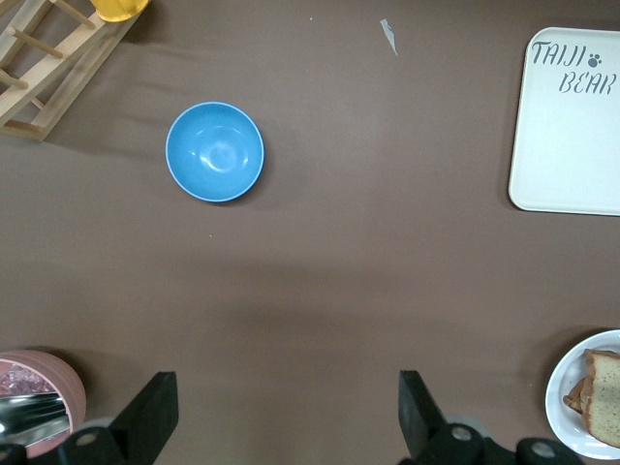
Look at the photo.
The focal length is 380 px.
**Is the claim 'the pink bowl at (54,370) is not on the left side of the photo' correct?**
no

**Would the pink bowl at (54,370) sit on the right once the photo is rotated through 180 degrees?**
yes

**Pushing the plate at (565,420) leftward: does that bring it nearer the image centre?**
yes

